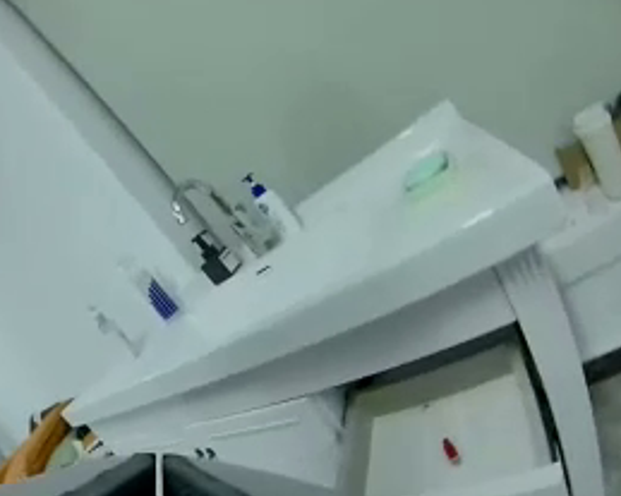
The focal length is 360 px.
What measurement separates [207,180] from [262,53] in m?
0.418

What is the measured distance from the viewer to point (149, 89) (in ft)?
3.360

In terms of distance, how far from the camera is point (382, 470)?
492 millimetres

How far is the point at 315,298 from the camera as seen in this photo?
1.376 feet

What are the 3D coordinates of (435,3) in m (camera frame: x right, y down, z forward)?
(0.333, -0.572, 0.841)

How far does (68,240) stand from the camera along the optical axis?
3.677 ft

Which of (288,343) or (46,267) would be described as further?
(46,267)

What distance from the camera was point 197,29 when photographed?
0.929 meters

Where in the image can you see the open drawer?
[459, 454]

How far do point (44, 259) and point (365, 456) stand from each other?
136.5 cm

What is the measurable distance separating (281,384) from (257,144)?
0.737m

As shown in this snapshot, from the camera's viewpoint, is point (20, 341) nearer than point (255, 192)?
No

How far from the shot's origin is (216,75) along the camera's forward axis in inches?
38.70

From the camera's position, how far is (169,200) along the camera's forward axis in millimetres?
1103

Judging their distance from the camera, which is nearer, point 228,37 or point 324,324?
point 324,324

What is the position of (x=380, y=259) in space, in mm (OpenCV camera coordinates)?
(74, 12, 409)

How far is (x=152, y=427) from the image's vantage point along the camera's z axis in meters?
0.670

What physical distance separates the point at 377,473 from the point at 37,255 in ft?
4.699
